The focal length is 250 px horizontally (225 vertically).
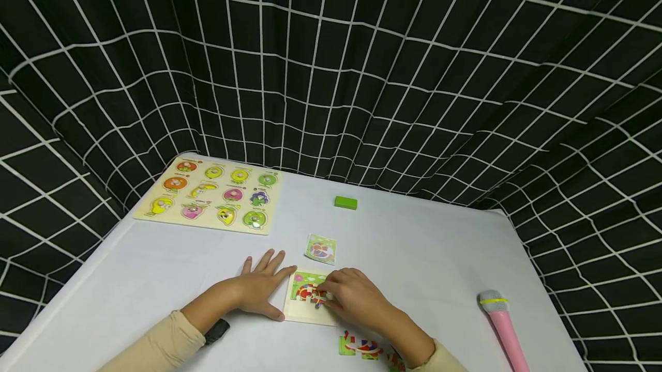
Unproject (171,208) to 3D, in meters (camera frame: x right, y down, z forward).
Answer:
(-0.352, 0.058, 0.561)

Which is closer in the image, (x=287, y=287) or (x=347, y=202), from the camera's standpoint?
(x=287, y=287)

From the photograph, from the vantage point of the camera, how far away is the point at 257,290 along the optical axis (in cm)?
40.4

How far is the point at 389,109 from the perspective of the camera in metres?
0.524

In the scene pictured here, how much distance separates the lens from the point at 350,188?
0.727m

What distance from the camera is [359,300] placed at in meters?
0.398

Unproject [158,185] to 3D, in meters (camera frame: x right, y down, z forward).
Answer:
(-0.407, -0.001, 0.601)

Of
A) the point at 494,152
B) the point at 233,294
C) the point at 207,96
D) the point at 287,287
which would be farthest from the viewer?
the point at 494,152

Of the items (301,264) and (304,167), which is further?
(304,167)

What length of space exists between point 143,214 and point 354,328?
0.512m

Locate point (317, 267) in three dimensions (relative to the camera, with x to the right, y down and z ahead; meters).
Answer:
(-0.017, 0.197, 0.533)

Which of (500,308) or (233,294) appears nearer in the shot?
(233,294)

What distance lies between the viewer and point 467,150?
0.630 meters

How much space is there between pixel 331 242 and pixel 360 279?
0.495 ft

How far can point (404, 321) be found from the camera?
0.377 metres

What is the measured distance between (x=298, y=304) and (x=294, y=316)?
2.3cm

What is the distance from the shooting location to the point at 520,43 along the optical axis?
413 millimetres

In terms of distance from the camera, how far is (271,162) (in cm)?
71.3

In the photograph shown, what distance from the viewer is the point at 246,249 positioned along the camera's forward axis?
1.745ft

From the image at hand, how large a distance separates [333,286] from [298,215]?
0.229 m

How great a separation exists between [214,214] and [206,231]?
4.8 cm

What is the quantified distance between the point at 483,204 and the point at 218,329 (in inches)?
32.77

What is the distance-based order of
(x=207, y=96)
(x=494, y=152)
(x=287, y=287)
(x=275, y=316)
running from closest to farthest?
(x=275, y=316)
(x=287, y=287)
(x=207, y=96)
(x=494, y=152)
